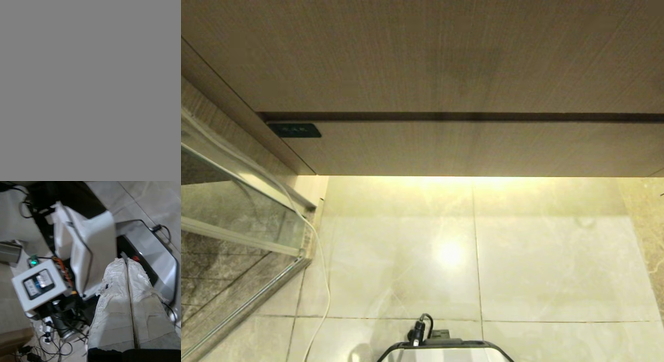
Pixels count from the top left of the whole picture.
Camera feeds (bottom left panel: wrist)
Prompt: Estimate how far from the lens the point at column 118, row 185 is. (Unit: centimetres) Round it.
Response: That's 105 centimetres.

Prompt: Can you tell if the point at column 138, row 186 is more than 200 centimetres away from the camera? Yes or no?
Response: no

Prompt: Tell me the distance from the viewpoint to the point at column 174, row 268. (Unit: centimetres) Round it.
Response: The camera is 64 centimetres from the point at column 174, row 268.

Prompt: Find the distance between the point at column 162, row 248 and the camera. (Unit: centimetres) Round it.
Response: 67 centimetres.

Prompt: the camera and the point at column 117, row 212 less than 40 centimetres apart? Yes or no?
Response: no

